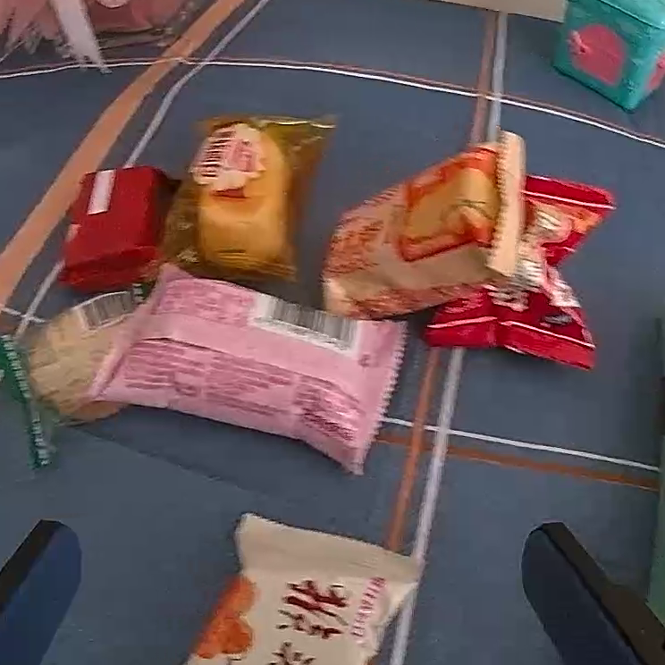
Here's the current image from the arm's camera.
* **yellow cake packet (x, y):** (242, 197)
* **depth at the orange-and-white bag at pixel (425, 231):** 178 mm
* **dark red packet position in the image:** (113, 224)
